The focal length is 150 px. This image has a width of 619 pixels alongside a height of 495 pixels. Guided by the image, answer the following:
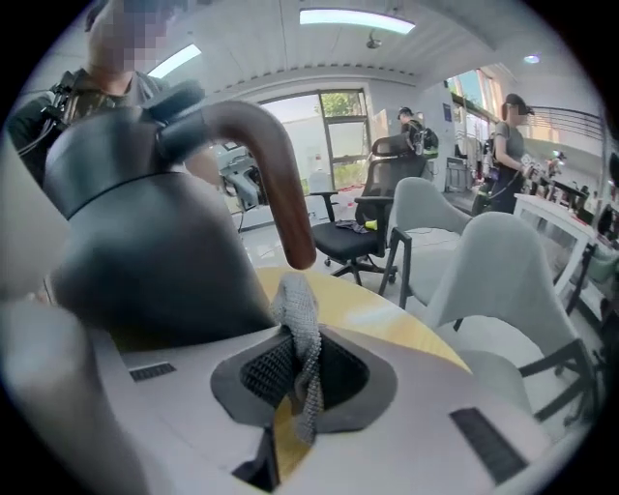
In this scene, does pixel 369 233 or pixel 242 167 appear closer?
pixel 242 167

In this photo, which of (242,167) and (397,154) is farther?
(397,154)

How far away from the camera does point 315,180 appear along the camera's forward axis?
255.8 centimetres

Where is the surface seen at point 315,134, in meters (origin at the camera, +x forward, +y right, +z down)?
(2.468, 0.124, -2.292)

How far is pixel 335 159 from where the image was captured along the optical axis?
276.6 cm

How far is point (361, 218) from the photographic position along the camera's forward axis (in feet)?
4.00

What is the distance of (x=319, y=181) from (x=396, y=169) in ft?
6.13

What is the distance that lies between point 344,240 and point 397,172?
64.9cm

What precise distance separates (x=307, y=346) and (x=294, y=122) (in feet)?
11.18

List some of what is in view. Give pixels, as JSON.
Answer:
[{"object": "grey mesh cloth", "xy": [302, 325]}, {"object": "handle", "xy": [275, 178]}]

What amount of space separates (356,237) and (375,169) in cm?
68.0

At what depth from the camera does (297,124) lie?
2338mm

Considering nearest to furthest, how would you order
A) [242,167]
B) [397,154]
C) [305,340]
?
[305,340]
[242,167]
[397,154]

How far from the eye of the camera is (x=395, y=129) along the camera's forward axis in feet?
6.01

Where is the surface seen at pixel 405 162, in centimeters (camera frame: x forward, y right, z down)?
(82.8, 67.6, -61.2)

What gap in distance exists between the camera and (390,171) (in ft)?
3.11

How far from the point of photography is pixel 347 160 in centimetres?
278.9

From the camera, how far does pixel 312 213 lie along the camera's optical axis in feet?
9.91
